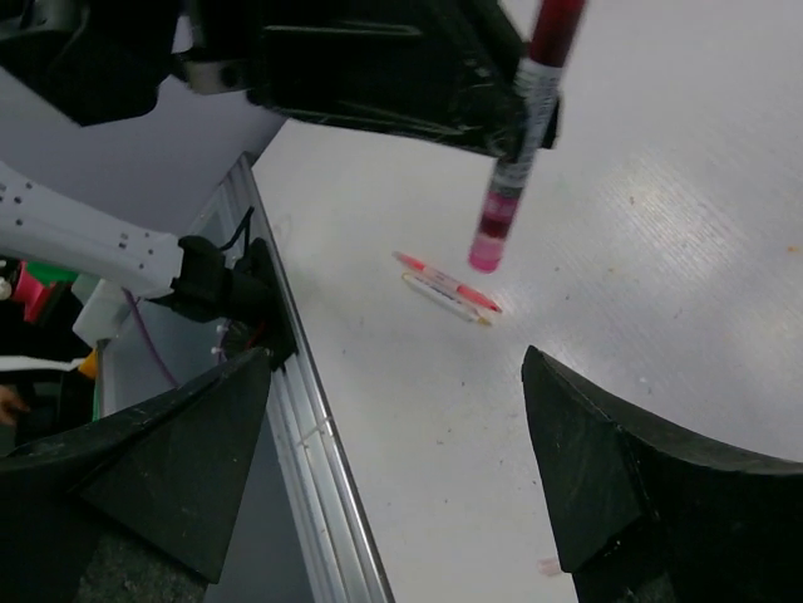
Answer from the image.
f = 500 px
Only counting the approach direction, the dark-red pen is forward of the fingertip plane by 1.0 inches.
Measured left/right from the fingertips, the dark-red pen sits 1.3 inches to the right.
